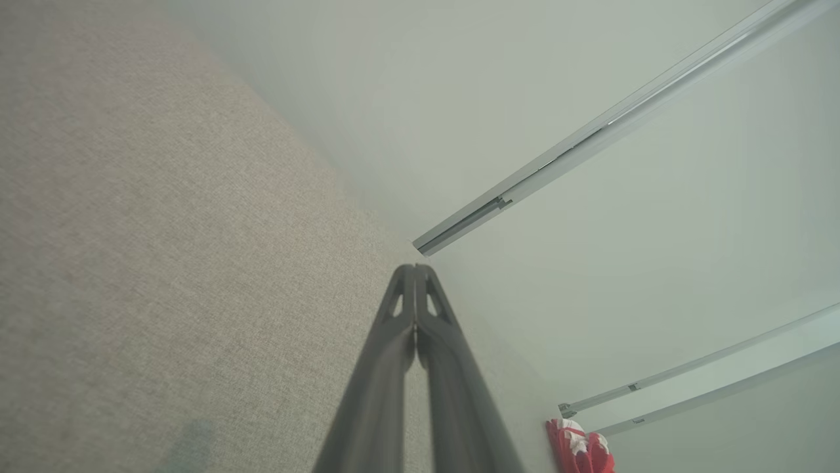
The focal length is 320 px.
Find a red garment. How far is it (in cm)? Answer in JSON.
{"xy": [581, 452], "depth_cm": 48.0}
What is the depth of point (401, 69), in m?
0.609
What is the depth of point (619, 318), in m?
1.024
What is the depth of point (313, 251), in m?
0.287
